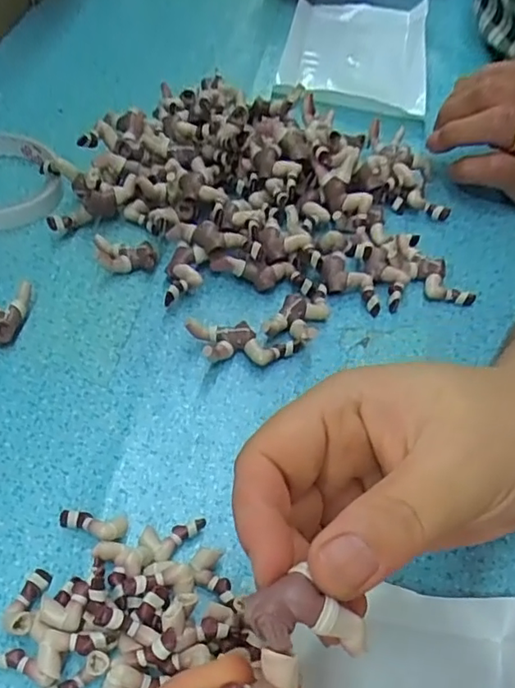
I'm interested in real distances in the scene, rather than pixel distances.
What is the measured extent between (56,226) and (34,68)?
0.224 m

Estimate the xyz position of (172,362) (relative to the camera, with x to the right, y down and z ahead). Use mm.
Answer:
(-46, 14, 305)

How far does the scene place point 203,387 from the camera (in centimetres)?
29.6

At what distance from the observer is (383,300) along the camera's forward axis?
35.5cm

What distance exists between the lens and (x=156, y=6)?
0.641 m

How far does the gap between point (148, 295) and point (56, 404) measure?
0.092 m

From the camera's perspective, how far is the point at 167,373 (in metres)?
0.298

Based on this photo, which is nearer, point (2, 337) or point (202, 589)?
point (202, 589)

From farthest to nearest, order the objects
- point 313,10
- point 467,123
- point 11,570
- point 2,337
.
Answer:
point 313,10, point 467,123, point 2,337, point 11,570

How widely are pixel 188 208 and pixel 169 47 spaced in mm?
273

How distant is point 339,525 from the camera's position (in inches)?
5.57

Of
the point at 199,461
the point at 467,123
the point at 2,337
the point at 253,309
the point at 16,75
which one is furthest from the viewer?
the point at 16,75

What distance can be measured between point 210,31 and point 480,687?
569mm

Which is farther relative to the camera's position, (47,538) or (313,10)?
(313,10)

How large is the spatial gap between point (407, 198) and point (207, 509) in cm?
26.7

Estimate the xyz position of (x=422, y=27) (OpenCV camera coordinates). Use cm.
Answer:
(13.8, -25.6, 62.2)

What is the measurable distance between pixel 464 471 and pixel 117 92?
1.460ft

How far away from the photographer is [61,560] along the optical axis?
0.215 metres

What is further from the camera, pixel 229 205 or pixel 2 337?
pixel 229 205

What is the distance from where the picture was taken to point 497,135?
1.339 feet

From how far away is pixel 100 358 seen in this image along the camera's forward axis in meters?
0.299

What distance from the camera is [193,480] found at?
254mm

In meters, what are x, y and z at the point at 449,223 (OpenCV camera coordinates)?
(0.121, -0.066, 0.423)
